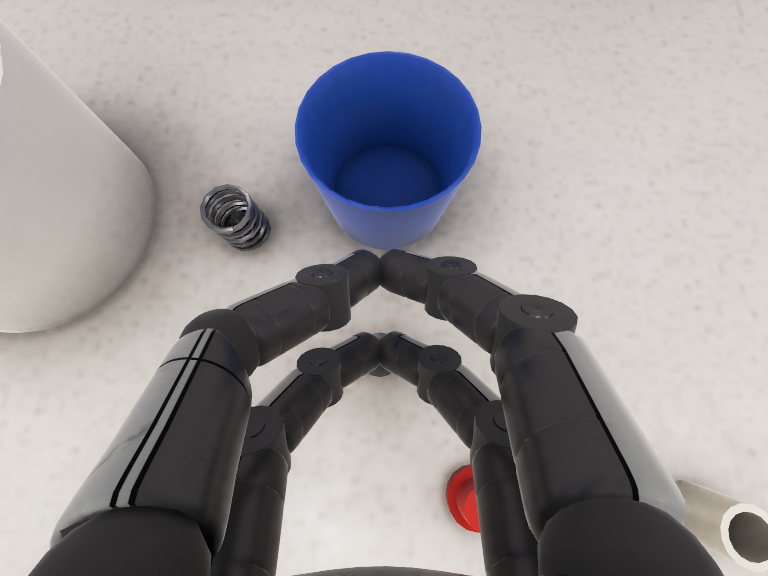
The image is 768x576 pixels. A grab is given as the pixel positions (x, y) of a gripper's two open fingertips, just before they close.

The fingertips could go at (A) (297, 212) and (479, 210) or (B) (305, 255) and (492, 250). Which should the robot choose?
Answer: A

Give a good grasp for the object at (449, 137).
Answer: [[311, 194], [463, 196]]

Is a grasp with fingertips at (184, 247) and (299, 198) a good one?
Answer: No

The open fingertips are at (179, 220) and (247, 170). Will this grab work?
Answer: No

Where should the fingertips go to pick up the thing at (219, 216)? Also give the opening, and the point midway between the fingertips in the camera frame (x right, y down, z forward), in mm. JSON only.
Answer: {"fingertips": [[210, 254], [276, 199]], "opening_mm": 48, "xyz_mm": [-79, -35, 192]}

